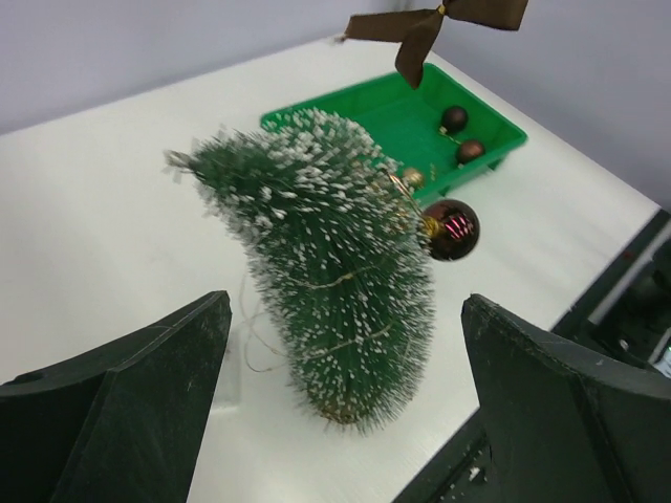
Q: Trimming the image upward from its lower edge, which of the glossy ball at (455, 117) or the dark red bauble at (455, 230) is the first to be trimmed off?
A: The dark red bauble
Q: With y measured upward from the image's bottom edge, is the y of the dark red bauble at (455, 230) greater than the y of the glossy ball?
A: No
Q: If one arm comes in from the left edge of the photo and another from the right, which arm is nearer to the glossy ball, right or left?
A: Right
